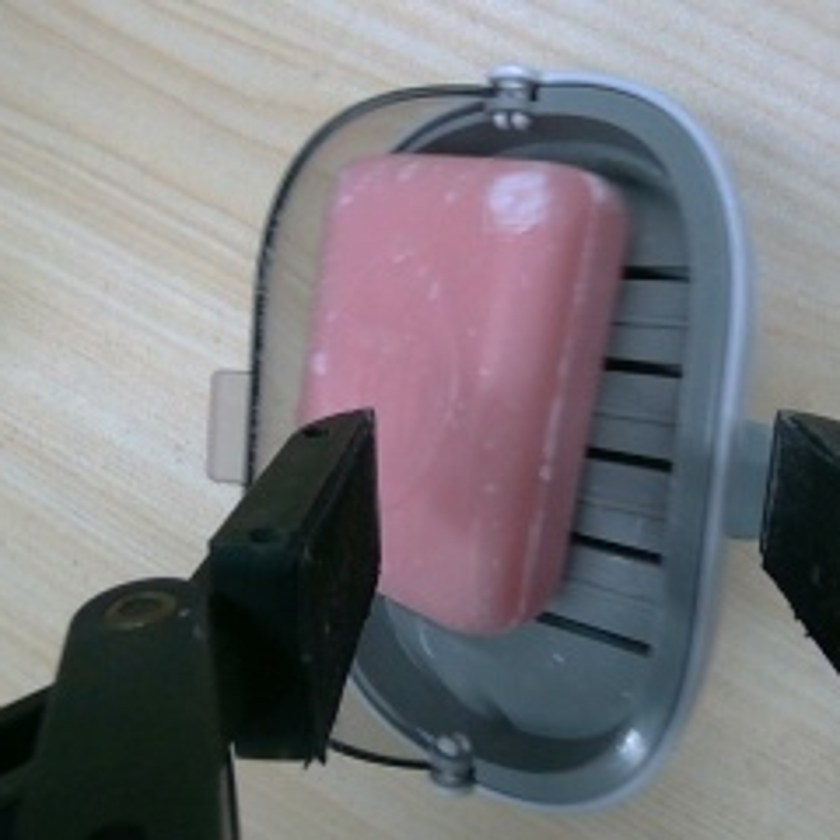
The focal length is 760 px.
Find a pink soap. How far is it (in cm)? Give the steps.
Pixel: (474, 246)
Opposite edges: (407, 602), (490, 158)
Span in pixels = sqrt((490 - 407)^2 + (602 - 158)^2) = 452 px
Physical span: about 9.1 cm
Depth = focal length * physical span / span in pixels = 760 * 9.1 / 452 = 15.3 cm
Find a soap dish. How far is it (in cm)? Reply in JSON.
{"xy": [554, 698], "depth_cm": 16.3}
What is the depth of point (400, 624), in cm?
17.2
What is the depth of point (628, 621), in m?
0.159
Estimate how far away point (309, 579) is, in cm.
7.2
